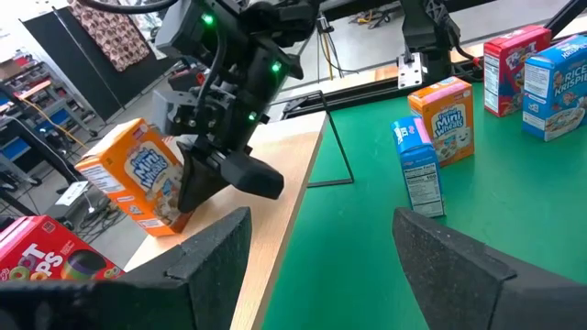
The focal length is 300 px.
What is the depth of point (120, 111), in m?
5.216
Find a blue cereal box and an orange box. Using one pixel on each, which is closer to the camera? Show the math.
Blue cereal box: at (416, 152), depth ≈ 33.5 cm
Orange box: at (441, 102), depth ≈ 40.0 cm
Compare the depths: 33.5 < 40.0
Answer: blue cereal box
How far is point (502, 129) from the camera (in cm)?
47.8
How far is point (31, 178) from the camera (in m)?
3.960
